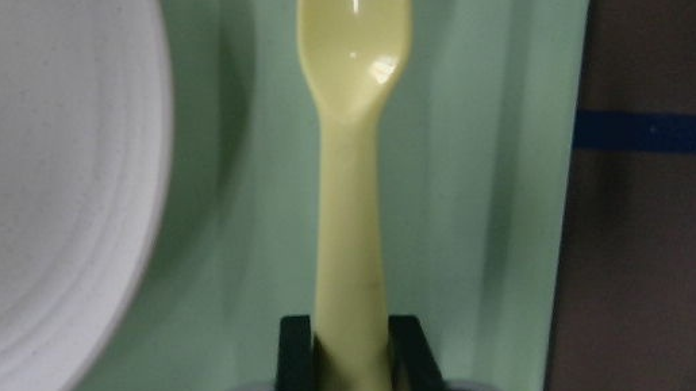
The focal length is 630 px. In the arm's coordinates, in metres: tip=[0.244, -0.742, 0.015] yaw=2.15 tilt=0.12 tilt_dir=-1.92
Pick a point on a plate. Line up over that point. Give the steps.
Plate: pixel (19, 80)
Where the gripper would land: (349, 356)
Offset right in the image ≈ -0.086 m
Offset up in the image ≈ 0.073 m
Image right, in the arm's axes = (cos(yaw), sin(yaw)) = (cos(2.15), sin(2.15)) = (-0.547, 0.837)
Image up, in the arm's axes = (-sin(yaw), cos(yaw)) = (-0.837, -0.547)
Move = offset right * image right + offset up * image up = -0.086 * (-0.547, 0.837) + 0.073 * (-0.837, -0.547) = (-0.014, -0.112) m
New position = tip + move = (0.244, -0.742) + (-0.014, -0.112) = (0.230, -0.854) m
Distance to move = sqrt((-0.014)^2 + (-0.112)^2) = 0.113 m
Lined up before moving (within 0.02 m)? 0.113 >= 0.02, so no
